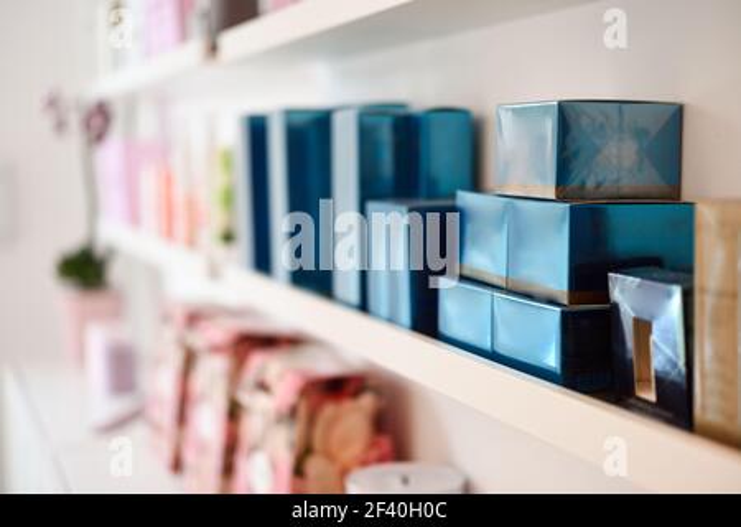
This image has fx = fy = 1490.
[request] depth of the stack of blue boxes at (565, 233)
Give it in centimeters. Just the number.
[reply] 98.8
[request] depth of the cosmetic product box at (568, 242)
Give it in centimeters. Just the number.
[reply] 98.7
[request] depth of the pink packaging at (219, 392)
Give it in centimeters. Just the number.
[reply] 147.6
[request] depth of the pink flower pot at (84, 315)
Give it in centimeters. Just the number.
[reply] 209.4
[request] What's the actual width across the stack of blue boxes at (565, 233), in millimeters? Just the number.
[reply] 164
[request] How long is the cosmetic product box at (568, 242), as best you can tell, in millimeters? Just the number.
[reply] 155
